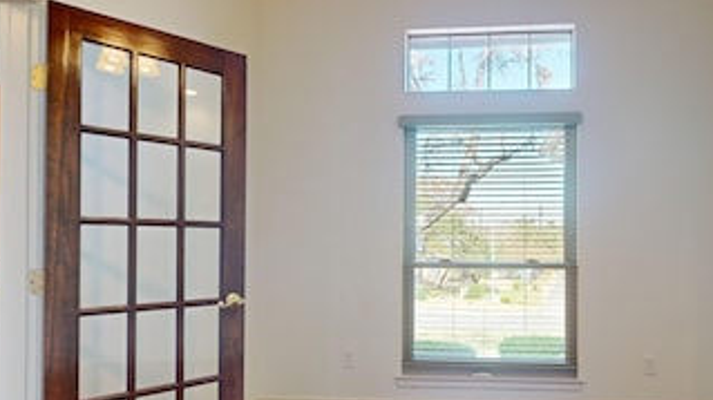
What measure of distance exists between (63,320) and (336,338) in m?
2.13

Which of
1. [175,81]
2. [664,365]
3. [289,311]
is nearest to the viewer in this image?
[175,81]

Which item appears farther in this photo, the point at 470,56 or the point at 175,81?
the point at 470,56

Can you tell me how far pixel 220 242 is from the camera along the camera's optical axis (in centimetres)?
291

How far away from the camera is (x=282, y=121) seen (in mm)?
4411

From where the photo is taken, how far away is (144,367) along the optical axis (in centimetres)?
266

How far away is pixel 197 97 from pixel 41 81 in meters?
0.65

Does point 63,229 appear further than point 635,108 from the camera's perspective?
No

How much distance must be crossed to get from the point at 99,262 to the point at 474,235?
7.93 ft

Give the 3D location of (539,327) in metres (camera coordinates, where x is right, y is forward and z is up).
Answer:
(1.34, 3.87, -0.92)

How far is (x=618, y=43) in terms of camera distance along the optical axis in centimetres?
383

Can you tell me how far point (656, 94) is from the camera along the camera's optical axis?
12.3ft

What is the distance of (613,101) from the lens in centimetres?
381

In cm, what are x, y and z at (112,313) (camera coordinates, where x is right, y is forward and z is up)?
(-100, 257, -49)

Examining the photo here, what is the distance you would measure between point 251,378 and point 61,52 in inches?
100

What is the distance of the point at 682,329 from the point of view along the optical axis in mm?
3587

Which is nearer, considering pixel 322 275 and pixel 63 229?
pixel 63 229

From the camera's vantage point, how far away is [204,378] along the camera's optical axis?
2806 millimetres

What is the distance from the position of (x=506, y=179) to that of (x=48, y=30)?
2.77 meters

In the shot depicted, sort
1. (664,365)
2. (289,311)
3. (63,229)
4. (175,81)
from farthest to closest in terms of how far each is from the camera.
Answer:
(289,311) > (664,365) > (175,81) > (63,229)

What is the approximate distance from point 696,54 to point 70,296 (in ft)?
13.0

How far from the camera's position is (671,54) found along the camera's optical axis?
12.3 feet

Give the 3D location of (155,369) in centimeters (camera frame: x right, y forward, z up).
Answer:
(-88, 269, -78)
